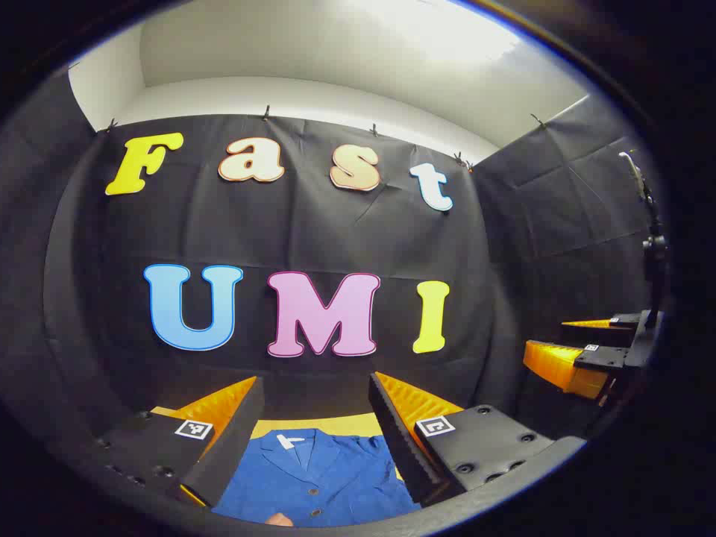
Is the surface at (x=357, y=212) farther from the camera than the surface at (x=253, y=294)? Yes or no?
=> Yes
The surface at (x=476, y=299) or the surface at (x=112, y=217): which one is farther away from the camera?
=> The surface at (x=476, y=299)
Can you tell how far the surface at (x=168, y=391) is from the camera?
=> About 52.2 cm
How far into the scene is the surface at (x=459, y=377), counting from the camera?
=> About 90.3 cm
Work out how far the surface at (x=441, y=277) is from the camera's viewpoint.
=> About 89.1 cm
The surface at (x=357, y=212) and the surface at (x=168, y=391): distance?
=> About 99.3 cm
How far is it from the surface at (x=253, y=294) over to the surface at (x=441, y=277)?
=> About 67.9 cm
